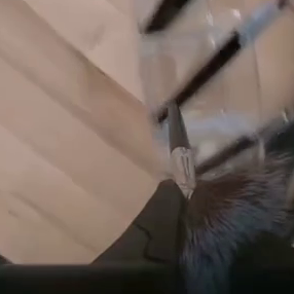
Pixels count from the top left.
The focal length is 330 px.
From the lens, point (37,238) is about 31.8 cm away.
The distance of point (37,238) from point (30,92) is about 13.6 cm.
Point (53,260) lies at roughly 32.3 cm from the camera.
The distance from the camera to point (74,159) is 29.9 cm.
From the viewpoint of this photo, point (109,56) is 27.8 cm away.
Between point (249,221) and point (162,145), the nearer to the camera turns out to be point (249,221).
Point (249,221) and point (109,56) are 22.9 cm apart.
The distance from the camera to point (30,92) is 28.7 cm.
